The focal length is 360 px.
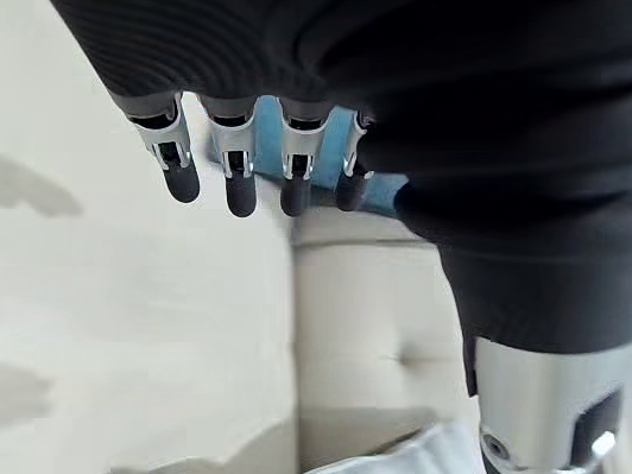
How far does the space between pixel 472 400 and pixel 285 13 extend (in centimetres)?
60.4

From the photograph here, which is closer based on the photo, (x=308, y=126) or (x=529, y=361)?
(x=529, y=361)

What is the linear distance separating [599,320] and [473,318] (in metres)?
0.019

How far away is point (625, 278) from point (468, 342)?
0.029 meters

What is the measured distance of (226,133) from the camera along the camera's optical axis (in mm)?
145

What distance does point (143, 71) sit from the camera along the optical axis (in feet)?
0.255

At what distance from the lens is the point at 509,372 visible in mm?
68

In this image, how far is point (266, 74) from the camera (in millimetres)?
71

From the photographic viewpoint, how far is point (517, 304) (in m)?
0.061

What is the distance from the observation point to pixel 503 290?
0.201 feet

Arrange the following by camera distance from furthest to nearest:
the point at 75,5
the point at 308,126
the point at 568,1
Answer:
the point at 308,126 > the point at 75,5 > the point at 568,1

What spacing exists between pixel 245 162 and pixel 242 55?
101 millimetres

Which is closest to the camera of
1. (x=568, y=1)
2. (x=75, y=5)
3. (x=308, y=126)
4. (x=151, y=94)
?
(x=568, y=1)

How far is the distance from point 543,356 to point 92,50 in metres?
0.103

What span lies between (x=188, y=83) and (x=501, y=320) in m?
0.079

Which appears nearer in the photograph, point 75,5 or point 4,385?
point 75,5

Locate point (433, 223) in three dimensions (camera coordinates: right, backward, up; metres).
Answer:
(0.021, -0.065, 0.002)

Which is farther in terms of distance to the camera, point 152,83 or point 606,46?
point 152,83

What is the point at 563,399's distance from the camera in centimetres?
6.4

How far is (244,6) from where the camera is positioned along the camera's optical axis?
55 mm

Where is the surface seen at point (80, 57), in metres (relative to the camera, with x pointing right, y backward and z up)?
(-0.176, -0.275, 0.133)

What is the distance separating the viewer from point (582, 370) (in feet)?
0.198

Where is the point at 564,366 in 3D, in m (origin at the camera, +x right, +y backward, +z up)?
(0.042, -0.061, -0.022)
